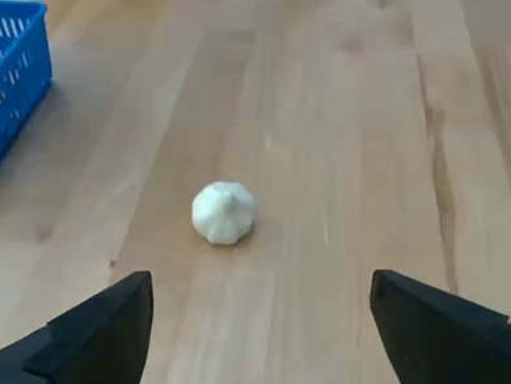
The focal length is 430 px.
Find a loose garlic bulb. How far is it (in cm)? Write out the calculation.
Pixel: (222, 211)
Edges: (191, 213), (256, 213)
Size in pixels = 256 - 191 = 65 px
Physical size ≈ 3.8 cm
Distance = focal length * physical size / size in pixels = 430 * 3.8 / 65 = 25.1 cm
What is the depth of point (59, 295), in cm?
23.7
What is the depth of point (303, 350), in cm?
21.4
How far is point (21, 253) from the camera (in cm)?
25.5
